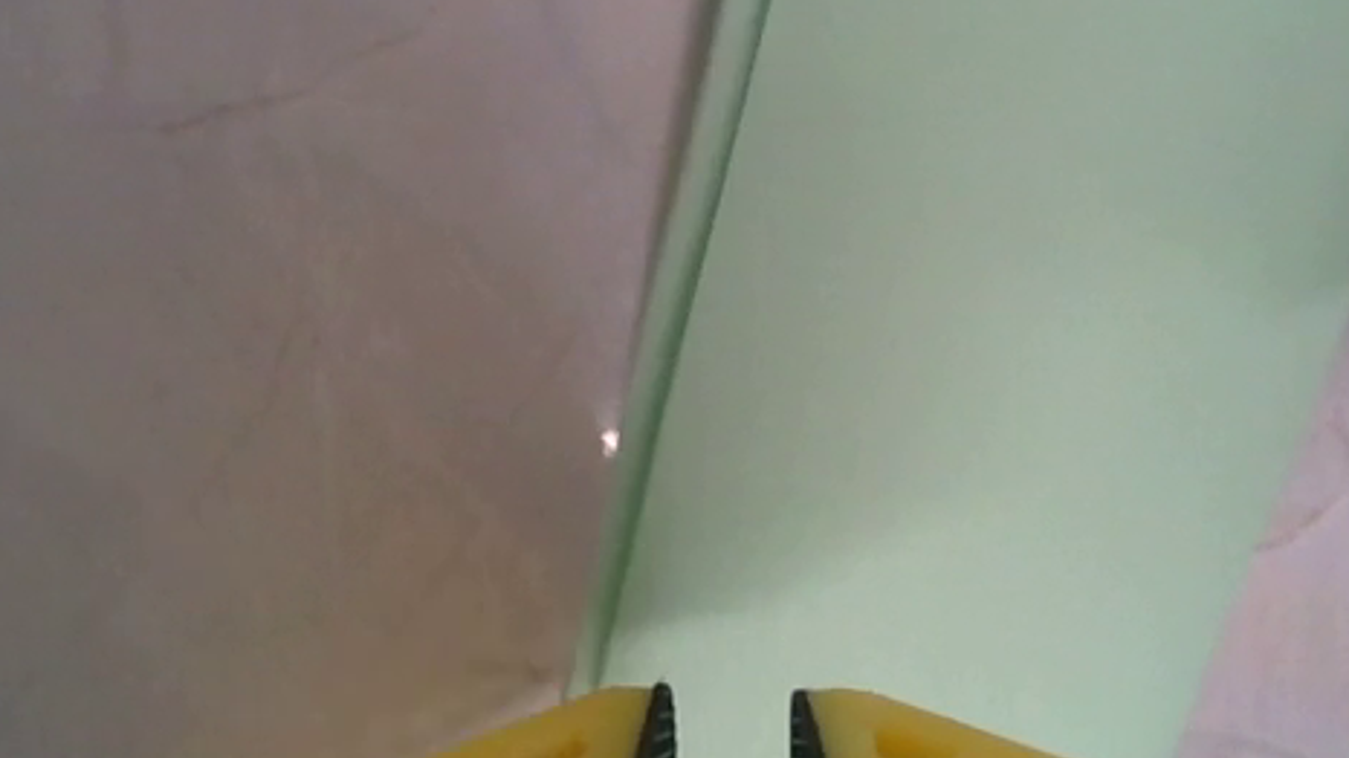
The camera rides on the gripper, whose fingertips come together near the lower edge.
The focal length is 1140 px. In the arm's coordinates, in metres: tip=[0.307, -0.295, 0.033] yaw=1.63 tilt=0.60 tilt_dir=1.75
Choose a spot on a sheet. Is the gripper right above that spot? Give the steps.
Sheet: at (1115, 140)
Going straight down, the gripper lands at: (651, 663)
Error right in the picture ≈ 0.053 m
Error up in the picture ≈ 0.041 m
Picture right, in the arm's axes = (cos(yaw), sin(yaw)) = (cos(1.63), sin(1.63)) = (-0.059, 0.998)
Picture up, in the arm's axes = (-sin(yaw), cos(yaw)) = (-0.998, -0.059)
Move = error right × picture right + error up × picture up = 0.053 × (-0.059, 0.998) + 0.041 × (-0.998, -0.059) = (-0.044, 0.050) m
Target = tip + move = (0.307, -0.295) + (-0.044, 0.050) = (0.263, -0.245) m
Distance to move = √((-0.044)² + 0.050²) = 0.067 m
Lined up (within 0.02 m)? 0.067 ≥ 0.02, so no
